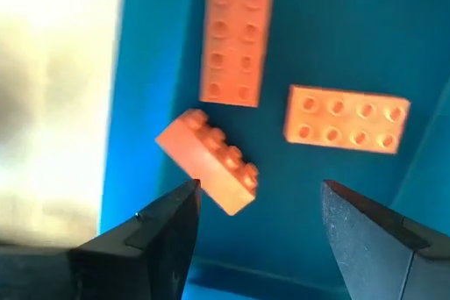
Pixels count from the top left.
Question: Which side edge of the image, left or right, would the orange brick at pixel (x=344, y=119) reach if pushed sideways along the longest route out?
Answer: Left

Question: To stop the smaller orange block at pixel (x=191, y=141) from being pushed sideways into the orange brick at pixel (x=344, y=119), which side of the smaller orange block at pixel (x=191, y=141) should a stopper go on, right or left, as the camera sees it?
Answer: Right

